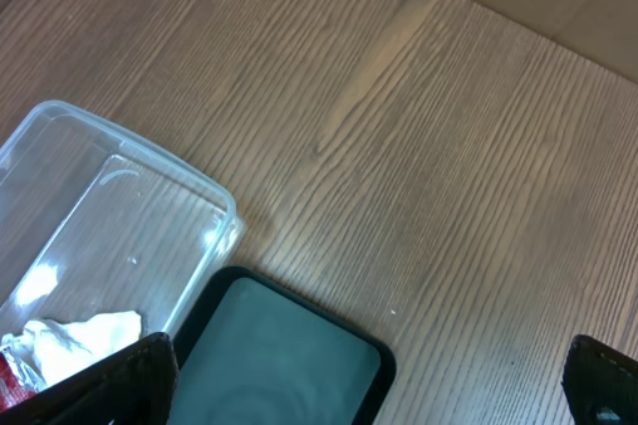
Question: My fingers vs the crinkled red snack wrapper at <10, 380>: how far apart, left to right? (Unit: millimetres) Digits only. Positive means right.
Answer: -321

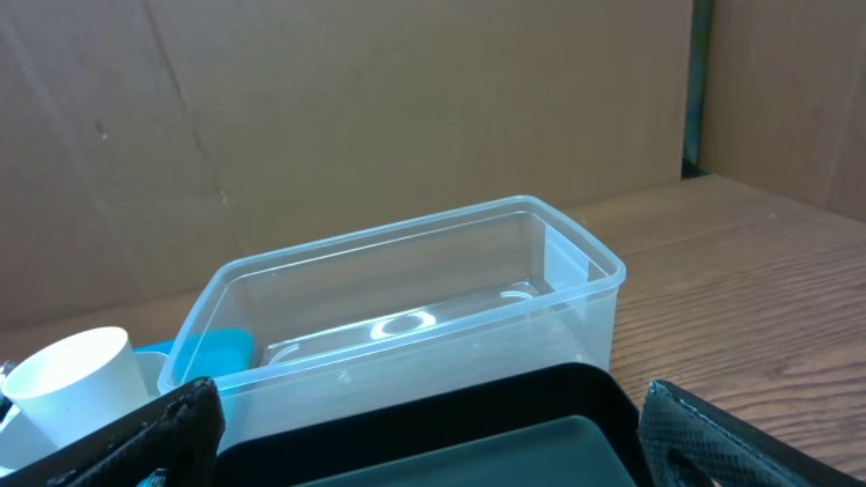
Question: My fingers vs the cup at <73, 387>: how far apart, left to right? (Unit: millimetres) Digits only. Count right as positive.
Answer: -239

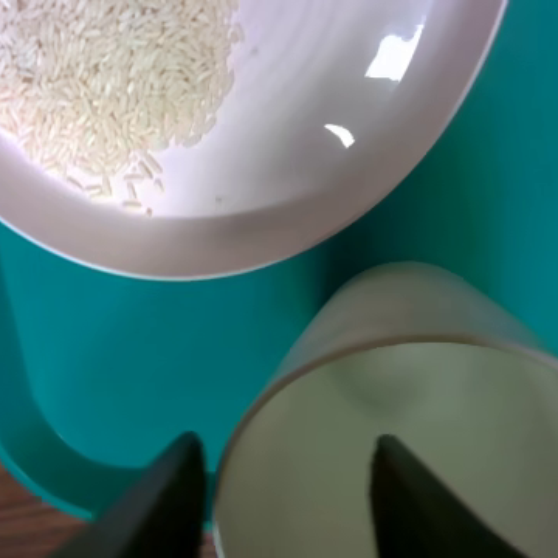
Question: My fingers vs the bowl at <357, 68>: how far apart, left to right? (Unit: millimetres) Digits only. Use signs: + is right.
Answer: 20

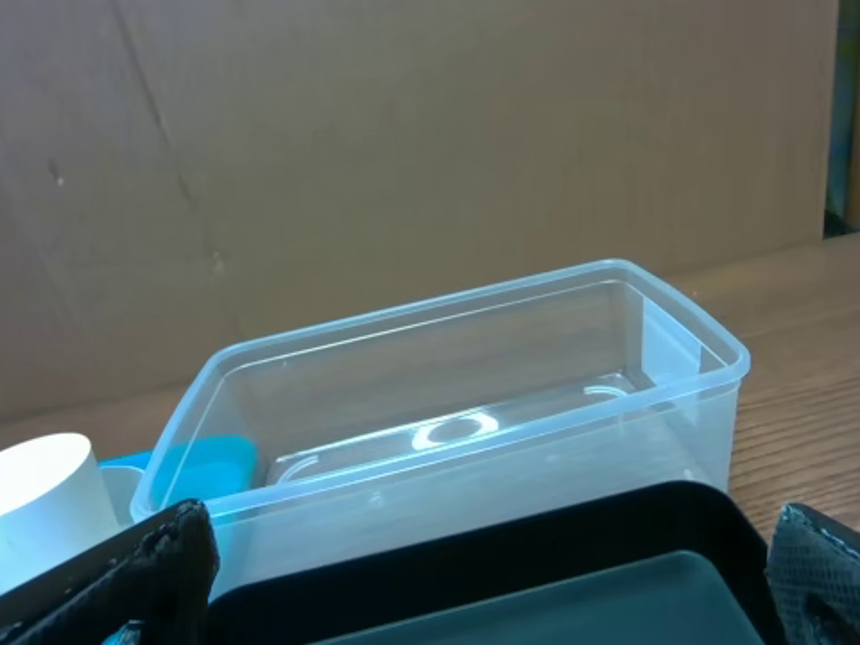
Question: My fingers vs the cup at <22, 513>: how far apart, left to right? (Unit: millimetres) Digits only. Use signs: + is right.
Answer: -238

